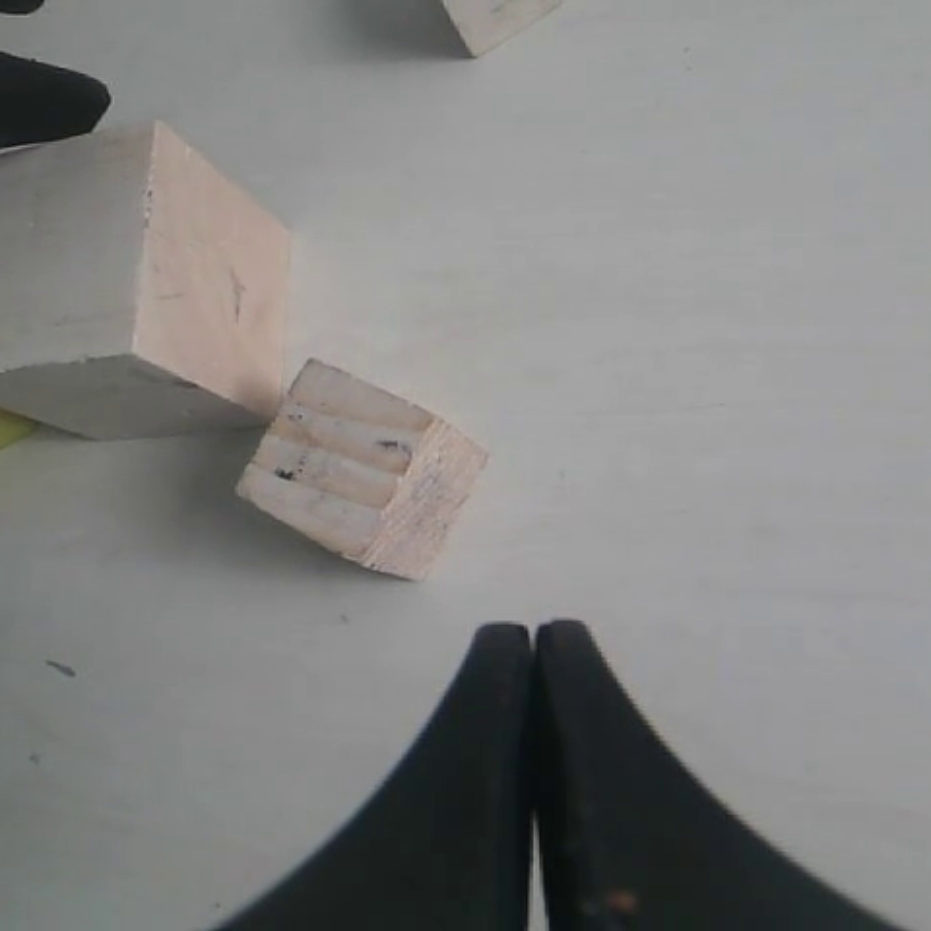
- How far would my fingertips travel in a straight line to get to the big pale block at pixel (x=111, y=309)?
- The separation between the fingertips and the big pale block at pixel (x=111, y=309) measures 22.1 cm.
- Along the approach direction, how far must the gripper still advance to reach the smallest pale cube at pixel (x=361, y=470)?
- Only counting the approach direction, the smallest pale cube at pixel (x=361, y=470) is forward of the fingertip plane by 16.3 cm.
- What lateral offset do the fingertips have to make up to be aligned with the smallest pale cube at pixel (x=361, y=470)?
- The lateral shift required before the jaws line up with the smallest pale cube at pixel (x=361, y=470) is 4.7 cm to the left.
